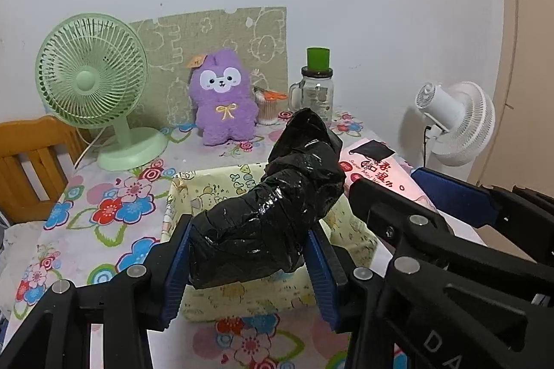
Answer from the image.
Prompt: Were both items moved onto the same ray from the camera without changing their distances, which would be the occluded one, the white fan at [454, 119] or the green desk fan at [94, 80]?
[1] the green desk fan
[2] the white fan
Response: 2

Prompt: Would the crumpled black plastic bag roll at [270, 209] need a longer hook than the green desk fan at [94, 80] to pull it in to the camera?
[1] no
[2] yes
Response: 1

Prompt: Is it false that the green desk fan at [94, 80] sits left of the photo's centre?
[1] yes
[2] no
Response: 2

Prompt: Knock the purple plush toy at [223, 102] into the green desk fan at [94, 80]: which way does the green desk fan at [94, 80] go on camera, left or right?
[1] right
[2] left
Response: 2

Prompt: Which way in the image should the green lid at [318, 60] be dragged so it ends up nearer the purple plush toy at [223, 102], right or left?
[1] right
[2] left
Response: 2

